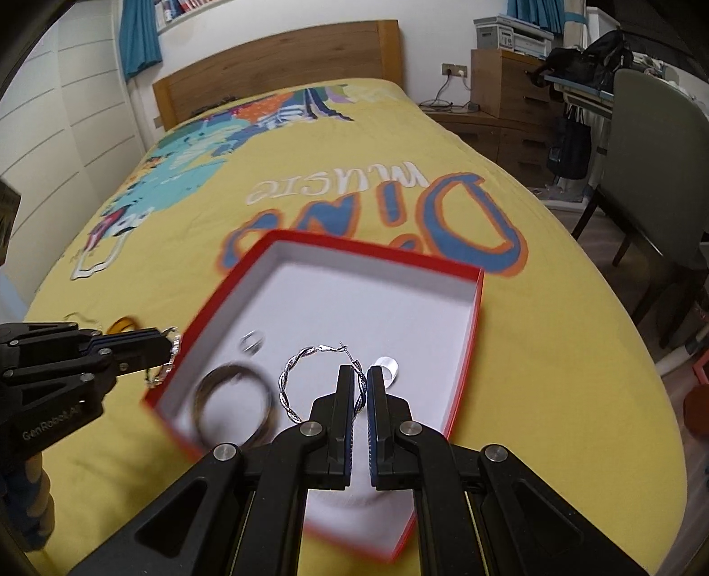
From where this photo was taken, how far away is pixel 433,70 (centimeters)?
about 126.9 centimeters
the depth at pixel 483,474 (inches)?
about 2.1 inches
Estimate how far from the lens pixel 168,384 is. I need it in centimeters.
about 17.5 centimeters
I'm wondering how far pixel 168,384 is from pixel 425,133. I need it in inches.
about 28.2 inches
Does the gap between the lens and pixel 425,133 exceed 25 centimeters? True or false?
true
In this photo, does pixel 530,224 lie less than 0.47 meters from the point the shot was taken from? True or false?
true
